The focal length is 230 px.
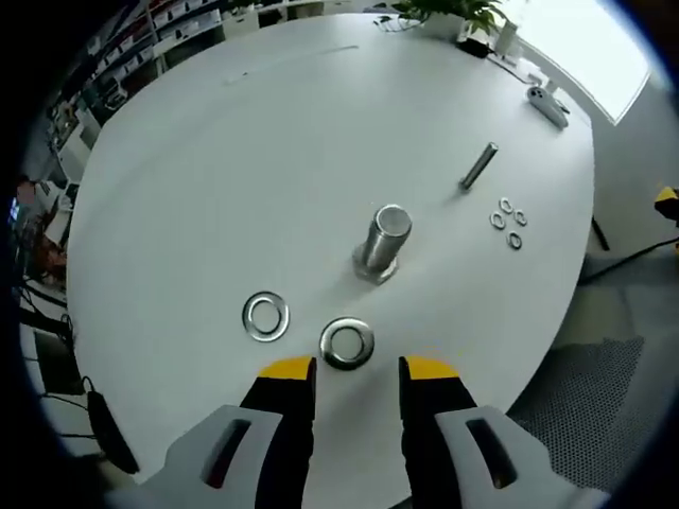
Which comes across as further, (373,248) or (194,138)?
(194,138)

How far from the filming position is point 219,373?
0.440 ft

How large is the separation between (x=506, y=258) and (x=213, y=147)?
341mm

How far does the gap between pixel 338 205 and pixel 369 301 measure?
0.274ft

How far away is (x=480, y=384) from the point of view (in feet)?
0.463

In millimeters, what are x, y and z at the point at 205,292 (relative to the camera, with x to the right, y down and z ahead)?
(-123, 27, 154)

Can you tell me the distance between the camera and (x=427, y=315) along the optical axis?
0.159 metres

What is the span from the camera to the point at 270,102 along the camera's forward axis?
0.780ft

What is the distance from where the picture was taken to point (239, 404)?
128mm

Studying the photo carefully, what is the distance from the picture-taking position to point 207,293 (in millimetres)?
154

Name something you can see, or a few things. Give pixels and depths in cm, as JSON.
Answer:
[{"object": "upright stud", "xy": [382, 242], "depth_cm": 11.7}, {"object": "table", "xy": [213, 159], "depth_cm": 20.0}, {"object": "washer", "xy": [346, 343], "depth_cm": 15.0}]

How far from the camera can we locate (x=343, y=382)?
14.1cm

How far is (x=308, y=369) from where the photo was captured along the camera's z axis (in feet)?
0.306

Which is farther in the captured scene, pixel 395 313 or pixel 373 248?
pixel 395 313

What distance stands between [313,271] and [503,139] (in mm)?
324

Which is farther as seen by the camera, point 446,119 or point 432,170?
point 446,119

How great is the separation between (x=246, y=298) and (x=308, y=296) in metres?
0.049

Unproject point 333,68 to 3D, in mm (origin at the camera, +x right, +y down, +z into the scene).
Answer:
(-36, -327, 281)
